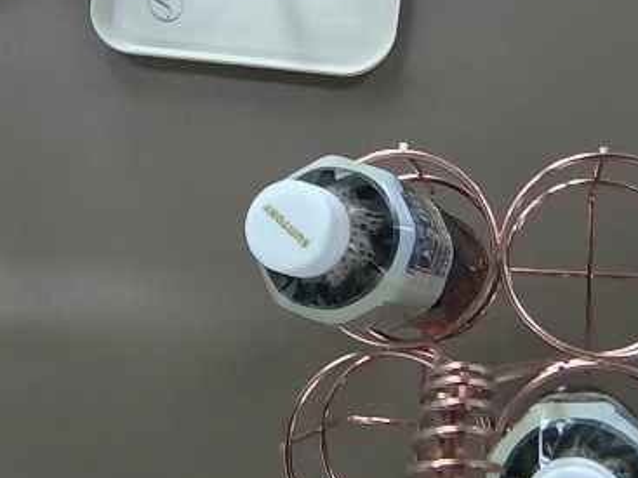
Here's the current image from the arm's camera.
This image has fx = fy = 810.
What's the distance to the spot at 172,435 from the camera position? Round it. Tell me briefly. -> I'd estimate 56 centimetres.
Q: distance between the spot at 510,313 and the spot at 113,89? Round it. Tell me briefly. -> About 32 centimetres, straight-line.
How far does the spot at 510,313 lie from the point of view of this shot? Round it. Tell me briefly. -> The depth is 53 centimetres.
how about the spot at 365,438, is it farther than 40 centimetres from the camera
Return a boolean. -> true
the depth at the spot at 593,195? Round it. Tell me briefly. -> The spot at 593,195 sits about 53 centimetres away.
